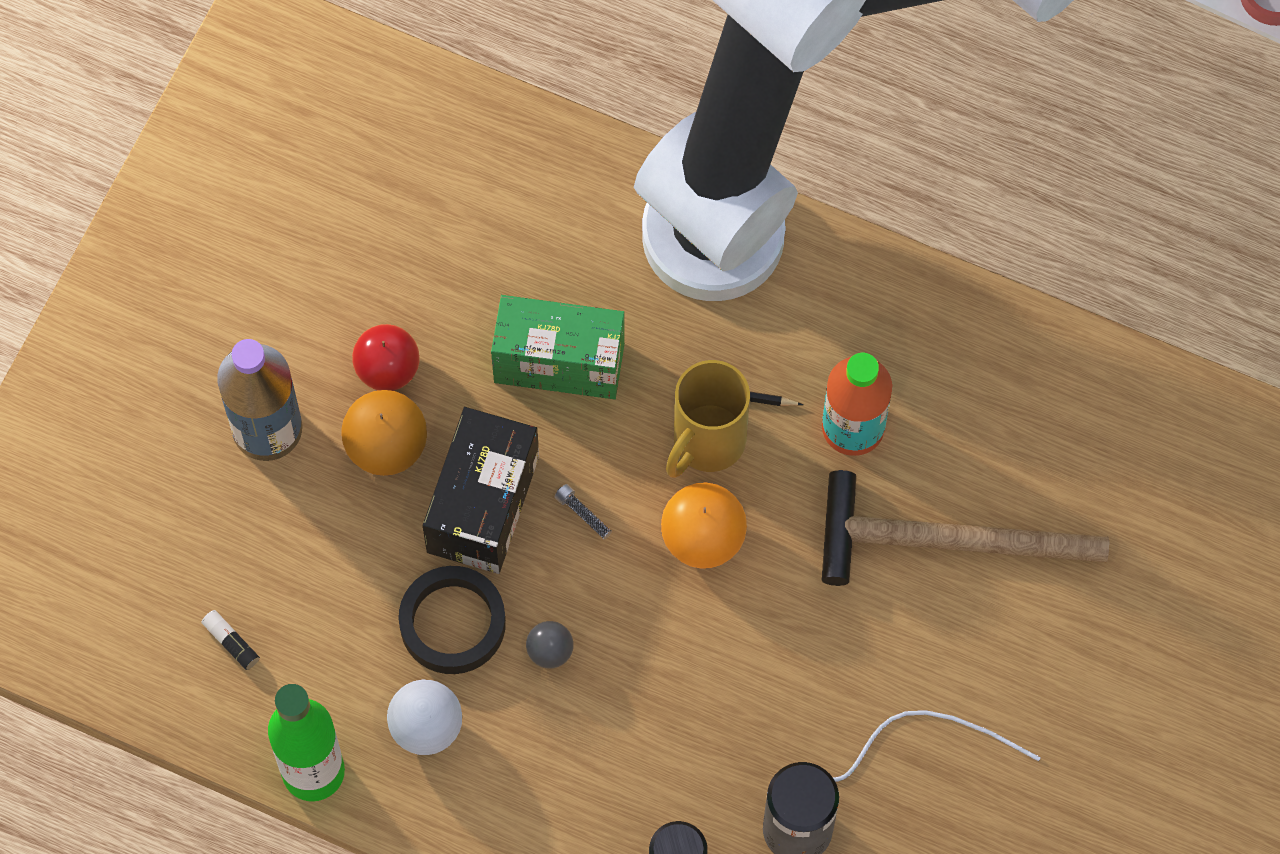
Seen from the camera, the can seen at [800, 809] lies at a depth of 10.6 feet.
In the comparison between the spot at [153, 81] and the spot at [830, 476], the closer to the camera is the spot at [830, 476].
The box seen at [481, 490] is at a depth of 11.1 feet.
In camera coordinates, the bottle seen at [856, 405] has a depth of 11.1 feet.
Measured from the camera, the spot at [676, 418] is 11.2 feet away.
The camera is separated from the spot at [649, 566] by 11.3 feet.
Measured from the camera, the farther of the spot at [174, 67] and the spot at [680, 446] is the spot at [174, 67].
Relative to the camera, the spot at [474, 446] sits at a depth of 11.2 feet.
